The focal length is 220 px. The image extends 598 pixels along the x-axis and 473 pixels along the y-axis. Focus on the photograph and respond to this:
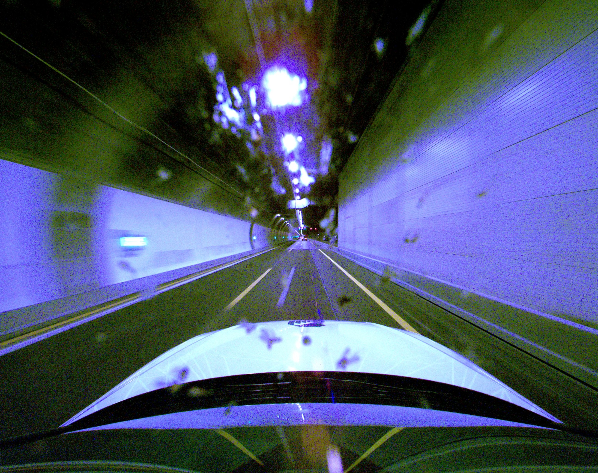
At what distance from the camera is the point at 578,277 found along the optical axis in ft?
9.88

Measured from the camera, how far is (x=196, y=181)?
11166 millimetres

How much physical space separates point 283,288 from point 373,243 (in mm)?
7120

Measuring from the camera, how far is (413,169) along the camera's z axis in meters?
7.61

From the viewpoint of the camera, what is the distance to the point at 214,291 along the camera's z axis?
6412 mm

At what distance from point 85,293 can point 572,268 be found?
9946 mm

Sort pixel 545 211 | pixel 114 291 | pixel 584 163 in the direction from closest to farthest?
pixel 584 163, pixel 545 211, pixel 114 291

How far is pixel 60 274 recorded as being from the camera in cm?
553

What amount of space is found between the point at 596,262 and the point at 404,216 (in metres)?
5.58

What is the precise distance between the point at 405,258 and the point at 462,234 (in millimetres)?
3154

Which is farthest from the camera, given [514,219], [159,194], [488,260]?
[159,194]

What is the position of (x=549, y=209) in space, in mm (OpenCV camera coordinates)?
(3715, -384, 3372)

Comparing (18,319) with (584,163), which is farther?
(18,319)

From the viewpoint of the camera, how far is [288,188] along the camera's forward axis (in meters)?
26.7

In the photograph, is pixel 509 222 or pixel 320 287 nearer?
pixel 509 222

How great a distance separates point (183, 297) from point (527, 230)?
7326 mm

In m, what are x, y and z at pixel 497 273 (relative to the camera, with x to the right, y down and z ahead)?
(3.70, 0.73, 4.27)

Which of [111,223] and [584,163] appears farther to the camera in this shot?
[111,223]

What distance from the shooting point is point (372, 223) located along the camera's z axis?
1209cm

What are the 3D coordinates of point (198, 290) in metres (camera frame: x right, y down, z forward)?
(-3.10, 1.61, 6.63)

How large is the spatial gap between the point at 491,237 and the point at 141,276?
1030cm

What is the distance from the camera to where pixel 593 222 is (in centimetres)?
285

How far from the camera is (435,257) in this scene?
6295mm
